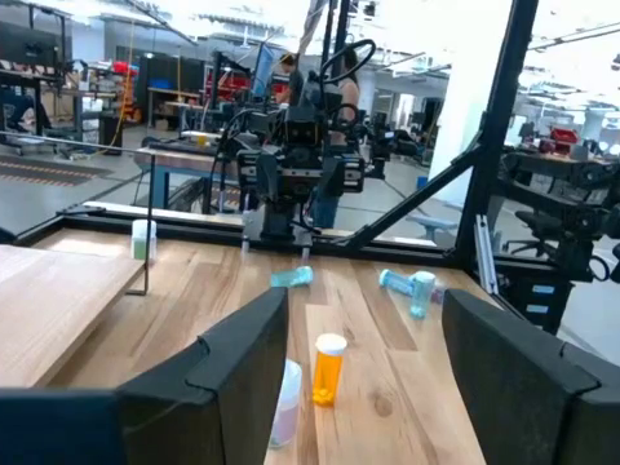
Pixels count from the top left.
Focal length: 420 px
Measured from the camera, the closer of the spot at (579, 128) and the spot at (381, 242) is the spot at (381, 242).
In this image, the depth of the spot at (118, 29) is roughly 4.32 m.
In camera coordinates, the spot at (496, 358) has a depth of 0.08 m.
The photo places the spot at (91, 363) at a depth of 0.40 m.
